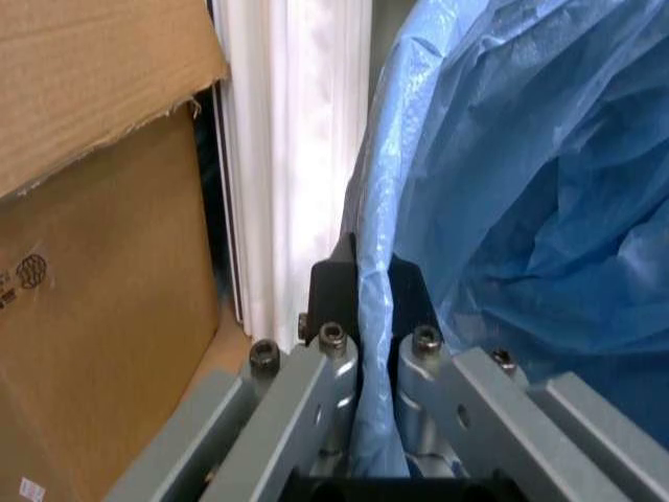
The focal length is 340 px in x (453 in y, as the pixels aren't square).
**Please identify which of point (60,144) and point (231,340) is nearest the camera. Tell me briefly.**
Point (60,144), by the look of it.

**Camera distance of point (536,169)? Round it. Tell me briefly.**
0.19 m.

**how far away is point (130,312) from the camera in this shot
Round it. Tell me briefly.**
About 0.47 m from the camera.

